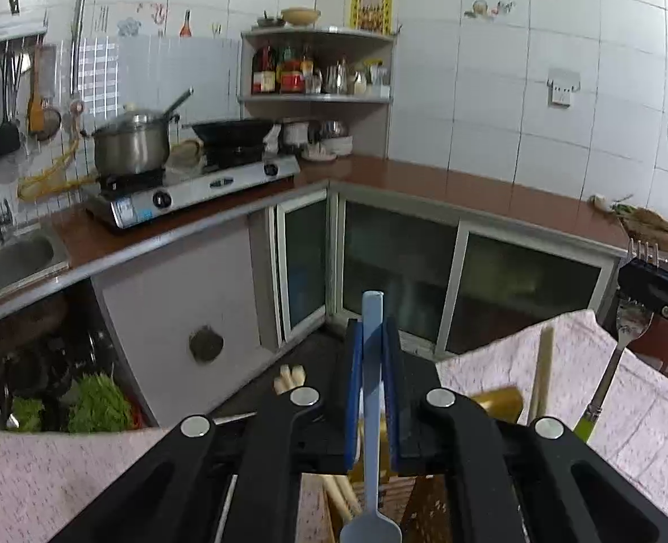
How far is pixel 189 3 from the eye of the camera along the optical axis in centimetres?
106.8

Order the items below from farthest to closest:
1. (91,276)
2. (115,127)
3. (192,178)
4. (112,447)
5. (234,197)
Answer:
(234,197), (192,178), (115,127), (91,276), (112,447)

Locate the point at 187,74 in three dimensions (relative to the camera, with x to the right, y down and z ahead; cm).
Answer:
(-65.1, -81.5, 123.1)

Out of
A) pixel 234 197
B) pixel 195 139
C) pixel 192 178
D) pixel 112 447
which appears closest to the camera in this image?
pixel 112 447

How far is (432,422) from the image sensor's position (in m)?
0.07

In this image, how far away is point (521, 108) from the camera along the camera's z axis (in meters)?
1.27

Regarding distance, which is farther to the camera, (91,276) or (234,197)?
(234,197)

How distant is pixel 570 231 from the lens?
35.12 inches

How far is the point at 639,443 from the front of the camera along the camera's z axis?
0.27 metres

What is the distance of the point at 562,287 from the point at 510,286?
18.4cm

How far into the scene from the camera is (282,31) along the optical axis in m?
1.30

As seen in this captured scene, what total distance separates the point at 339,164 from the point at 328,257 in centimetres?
44.9

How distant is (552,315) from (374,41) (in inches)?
59.28

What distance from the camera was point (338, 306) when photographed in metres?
1.56

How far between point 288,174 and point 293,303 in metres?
0.50

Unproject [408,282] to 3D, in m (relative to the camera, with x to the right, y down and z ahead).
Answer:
(0.289, 0.045, 1.346)

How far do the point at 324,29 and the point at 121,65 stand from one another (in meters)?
0.89

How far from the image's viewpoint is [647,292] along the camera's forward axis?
11.9cm

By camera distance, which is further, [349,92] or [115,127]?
[349,92]

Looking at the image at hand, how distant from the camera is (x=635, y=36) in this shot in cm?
79.6

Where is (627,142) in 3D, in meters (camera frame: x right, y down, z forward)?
(1.241, -0.531, 1.029)

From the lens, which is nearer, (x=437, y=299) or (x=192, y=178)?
(x=192, y=178)

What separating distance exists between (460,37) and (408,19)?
29.3cm
